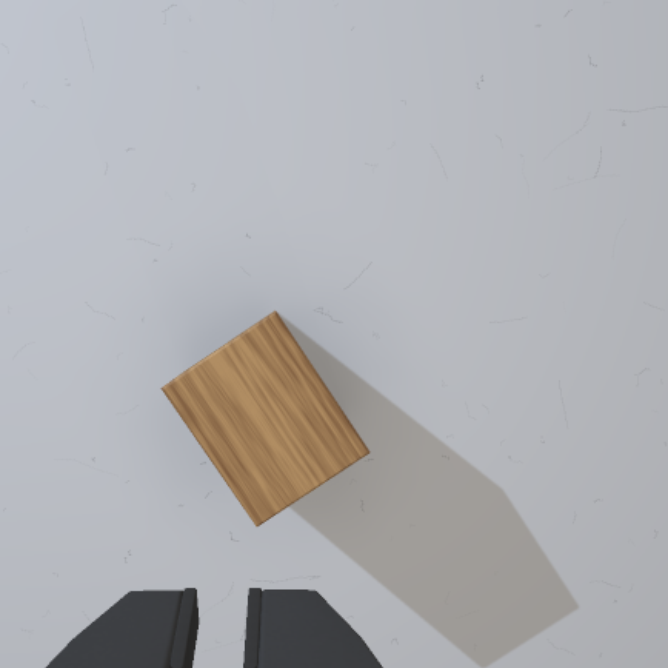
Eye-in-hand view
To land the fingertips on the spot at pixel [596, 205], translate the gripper 10.6 centimetres to the right, 3.4 centimetres up and 13.7 centimetres forward.
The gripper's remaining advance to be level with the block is 7.2 centimetres.
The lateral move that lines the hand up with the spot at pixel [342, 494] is 2.8 centimetres to the right.
